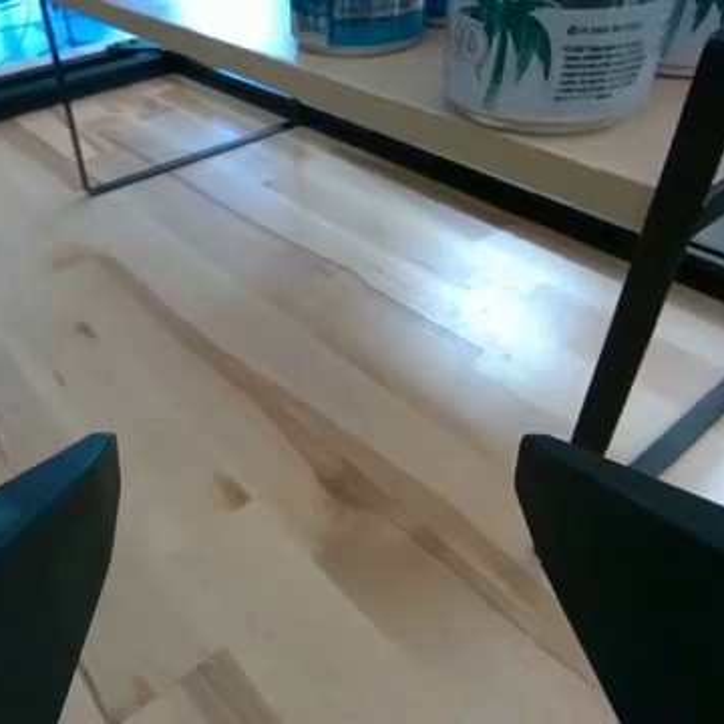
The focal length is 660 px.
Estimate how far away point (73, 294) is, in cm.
39.3
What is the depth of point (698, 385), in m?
0.31
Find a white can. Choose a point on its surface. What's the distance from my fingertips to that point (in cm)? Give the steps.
Where the fingertips would meet: at (338, 474), depth ≈ 10.9 cm
White can: at (552, 59), depth ≈ 16.0 cm
Forward = object depth - fingertip depth = 16.0 - 10.9 = 5.1 cm
Right of the fingertips ≈ 5.8 cm
Down from the fingertips ≈ -9.3 cm
Distance = √(forward² + right² + down²) = √(5.1² + 5.8² + (-9.3)²) = 12.1 cm
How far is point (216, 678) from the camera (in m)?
0.22
